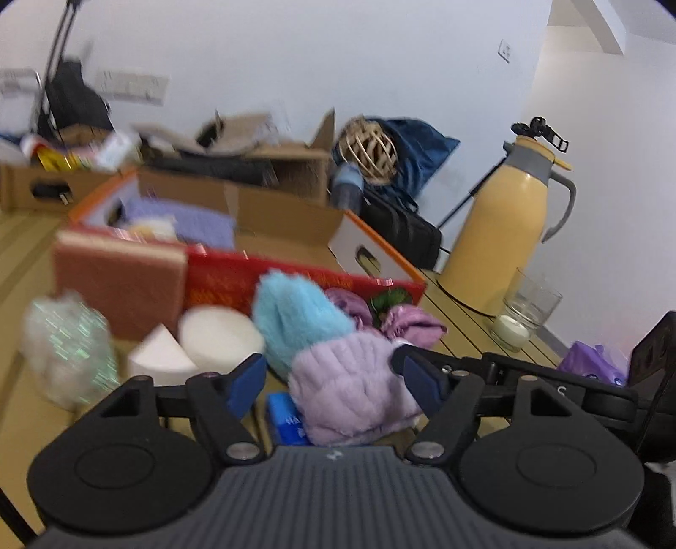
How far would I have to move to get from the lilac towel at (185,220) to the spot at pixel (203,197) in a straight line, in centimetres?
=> Best guess: 6.9 centimetres.
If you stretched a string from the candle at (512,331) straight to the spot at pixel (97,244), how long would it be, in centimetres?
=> About 47.9 centimetres.
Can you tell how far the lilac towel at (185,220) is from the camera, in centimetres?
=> Close to 33.5 centimetres.
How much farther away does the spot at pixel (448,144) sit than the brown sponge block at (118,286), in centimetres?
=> Depth difference is 71.0 centimetres.
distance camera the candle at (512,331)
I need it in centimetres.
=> That's 39.9 centimetres.
